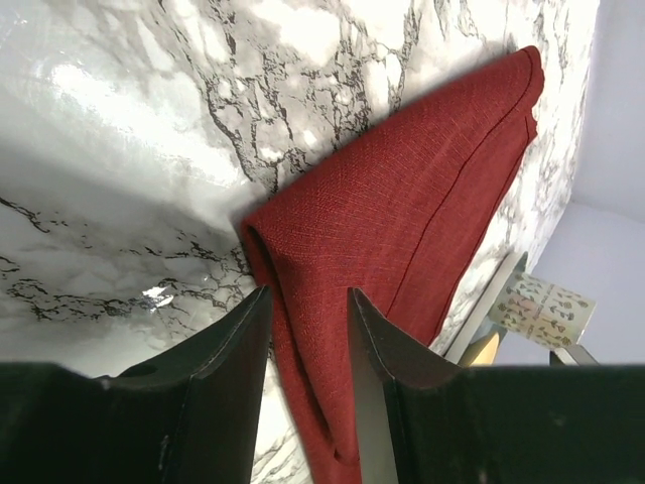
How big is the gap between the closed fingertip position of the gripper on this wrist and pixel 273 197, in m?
0.04

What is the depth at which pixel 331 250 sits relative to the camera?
0.18 meters

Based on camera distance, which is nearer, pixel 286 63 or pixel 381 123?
pixel 286 63

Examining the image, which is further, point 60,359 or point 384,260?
point 384,260

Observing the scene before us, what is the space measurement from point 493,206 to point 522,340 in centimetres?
59.4

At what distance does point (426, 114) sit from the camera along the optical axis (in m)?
0.20

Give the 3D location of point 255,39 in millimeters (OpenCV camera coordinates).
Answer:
(-22, -65, 123)

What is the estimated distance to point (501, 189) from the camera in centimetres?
38.3

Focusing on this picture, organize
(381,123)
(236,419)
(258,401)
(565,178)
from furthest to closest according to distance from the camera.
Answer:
(565,178), (381,123), (258,401), (236,419)

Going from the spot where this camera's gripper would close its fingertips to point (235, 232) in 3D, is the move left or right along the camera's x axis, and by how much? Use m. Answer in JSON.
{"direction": "left", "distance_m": 0.028}

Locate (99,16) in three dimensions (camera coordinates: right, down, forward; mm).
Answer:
(-52, -53, 90)

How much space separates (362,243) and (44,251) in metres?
0.14

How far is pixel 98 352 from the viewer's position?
0.13 metres

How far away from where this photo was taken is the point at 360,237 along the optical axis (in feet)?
0.65

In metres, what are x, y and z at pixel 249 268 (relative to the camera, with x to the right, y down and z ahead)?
(-0.031, 0.009, 0.164)

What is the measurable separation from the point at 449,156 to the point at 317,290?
12.6cm

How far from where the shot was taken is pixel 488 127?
25.6 cm

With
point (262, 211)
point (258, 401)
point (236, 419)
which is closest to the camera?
point (236, 419)

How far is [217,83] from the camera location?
11.9cm

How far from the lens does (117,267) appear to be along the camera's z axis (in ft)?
0.39

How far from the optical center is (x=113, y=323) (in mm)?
126

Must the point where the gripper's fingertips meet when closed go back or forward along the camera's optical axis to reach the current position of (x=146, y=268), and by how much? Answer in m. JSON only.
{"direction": "back", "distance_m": 0.022}

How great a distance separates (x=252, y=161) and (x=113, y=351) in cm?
8.0

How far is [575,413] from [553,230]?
3.119ft

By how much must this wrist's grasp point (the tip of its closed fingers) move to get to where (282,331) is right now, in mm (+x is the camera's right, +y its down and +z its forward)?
(-14, 21, 37)

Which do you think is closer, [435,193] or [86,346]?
[86,346]

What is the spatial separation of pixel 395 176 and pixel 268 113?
81 mm
